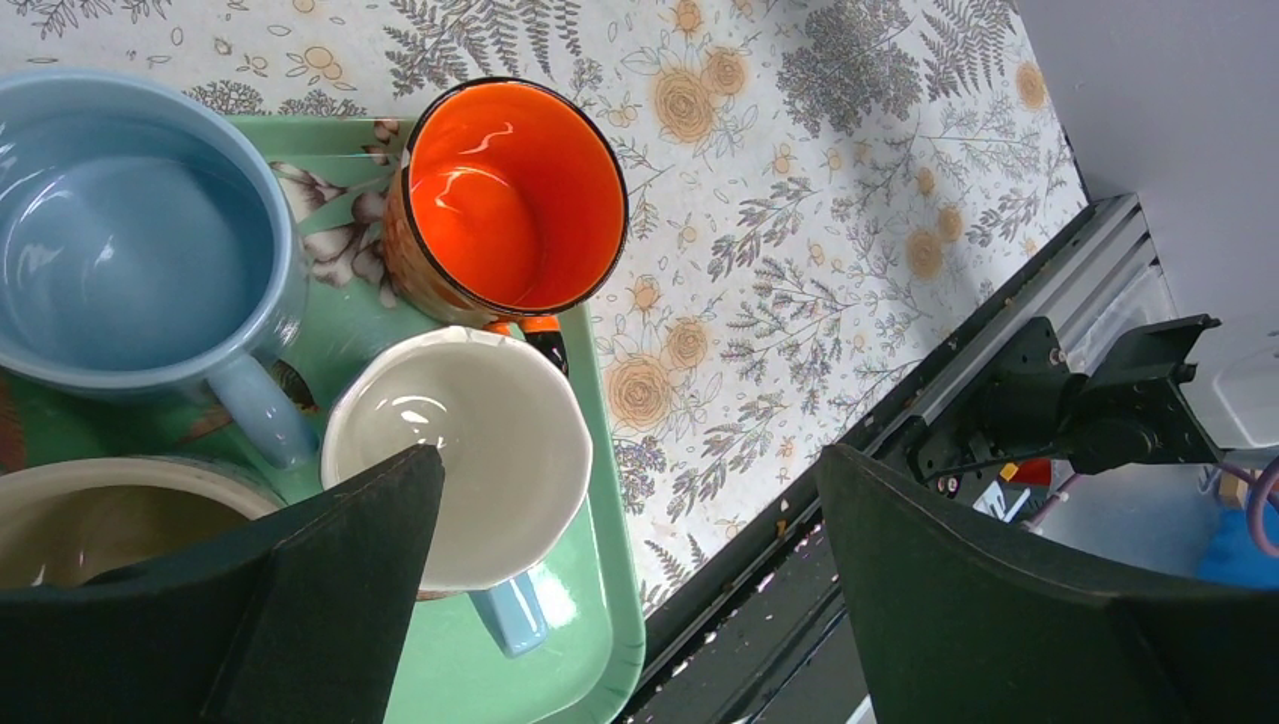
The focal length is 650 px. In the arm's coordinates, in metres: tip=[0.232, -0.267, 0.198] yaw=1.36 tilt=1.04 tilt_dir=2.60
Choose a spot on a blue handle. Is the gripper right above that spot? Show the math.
Blue handle: pixel (512, 616)
Spot straight below the gripper: (507, 439)
Gap right in the image ≈ -0.001 m
Gap up in the image ≈ -0.058 m
Image right, in the arm's axes = (cos(yaw), sin(yaw)) = (cos(1.36), sin(1.36)) = (0.209, 0.978)
Image up, in the arm's axes = (-sin(yaw), cos(yaw)) = (-0.978, 0.209)
Move = gap right * image right + gap up * image up = -0.001 * (0.209, 0.978) + (-0.058) * (-0.978, 0.209) = (0.057, -0.013) m
Goal = tip + move = (0.232, -0.267) + (0.057, -0.013) = (0.289, -0.280) m
Distance to move = sqrt(0.057^2 + (-0.013)^2) = 0.058 m
Lined up (within 0.02 m)? 0.058 >= 0.02, so no
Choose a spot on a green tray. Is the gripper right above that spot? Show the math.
Green tray: pixel (588, 664)
Spot straight below the gripper: (507, 439)
Gap right in the image ≈ 0.074 m
Gap up in the image ≈ -0.119 m
Image right, in the arm's axes = (cos(yaw), sin(yaw)) = (cos(1.36), sin(1.36)) = (0.209, 0.978)
Image up, in the arm's axes = (-sin(yaw), cos(yaw)) = (-0.978, 0.209)
Move = gap right * image right + gap up * image up = 0.074 * (0.209, 0.978) + (-0.119) * (-0.978, 0.209) = (0.132, 0.048) m
Goal = tip + move = (0.232, -0.267) + (0.132, 0.048) = (0.364, -0.219) m
Distance to move = sqrt(0.132^2 + 0.048^2) = 0.140 m
Lined up (within 0.02 m)? 0.140 >= 0.02, so no
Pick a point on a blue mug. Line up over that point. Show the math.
Blue mug: pixel (121, 243)
Spot straight below the gripper: (507, 439)
Gap right in the image ≈ -0.129 m
Gap up in the image ≈ 0.074 m
Image right, in the arm's axes = (cos(yaw), sin(yaw)) = (cos(1.36), sin(1.36)) = (0.209, 0.978)
Image up, in the arm's axes = (-sin(yaw), cos(yaw)) = (-0.978, 0.209)
Move = gap right * image right + gap up * image up = -0.129 * (0.209, 0.978) + 0.074 * (-0.978, 0.209) = (-0.099, -0.111) m
Goal = tip + move = (0.232, -0.267) + (-0.099, -0.111) = (0.133, -0.378) m
Distance to move = sqrt((-0.099)^2 + (-0.111)^2) = 0.149 m
Lined up before moving (within 0.02 m)? 0.149 >= 0.02, so no
